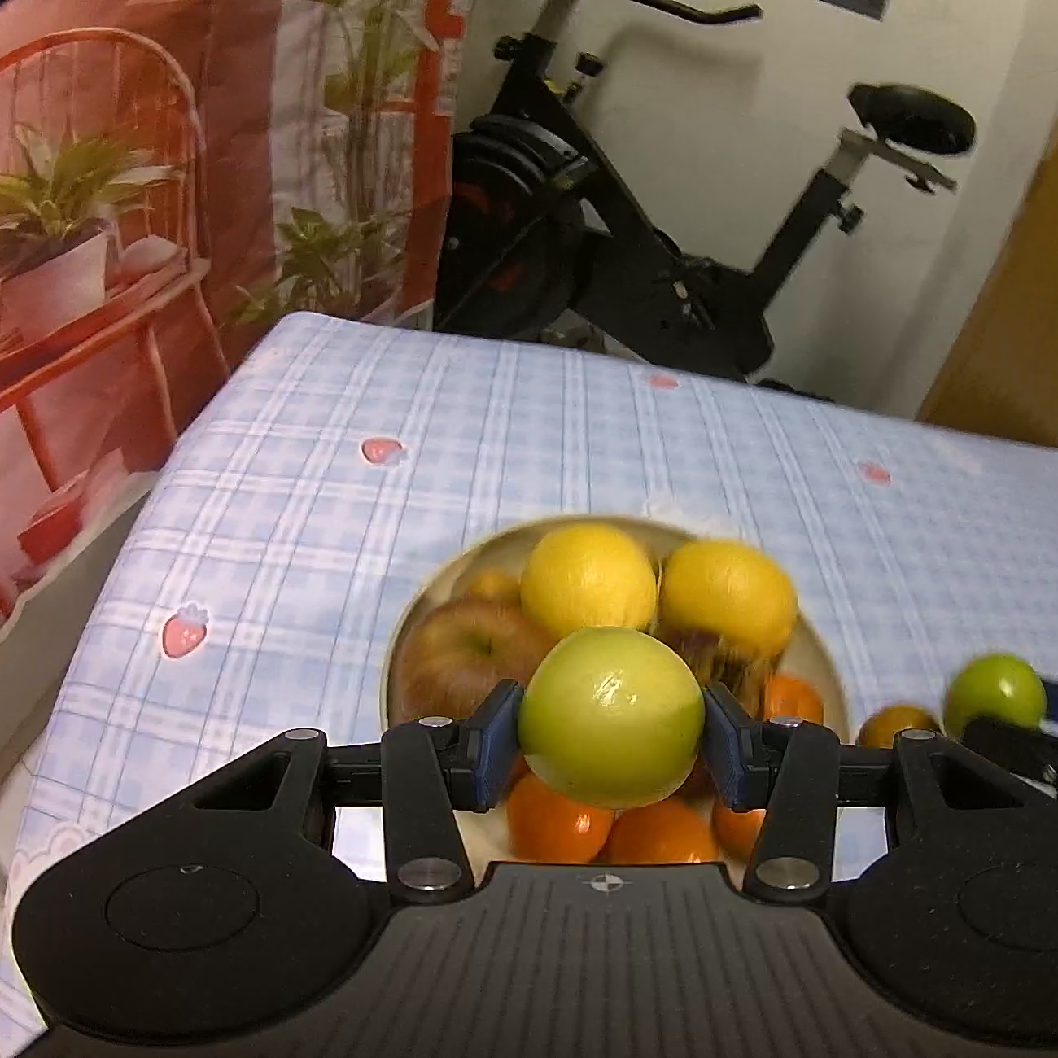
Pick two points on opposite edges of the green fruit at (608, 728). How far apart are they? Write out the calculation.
Actual span ~ 4.1 cm
Edge pixels: (586, 803), (638, 632)
Span in pixels = sqrt((638 - 586)**2 + (803 - 632)**2) = 179 px
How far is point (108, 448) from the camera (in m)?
0.552
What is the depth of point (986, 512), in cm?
43.7
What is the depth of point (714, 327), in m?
1.029
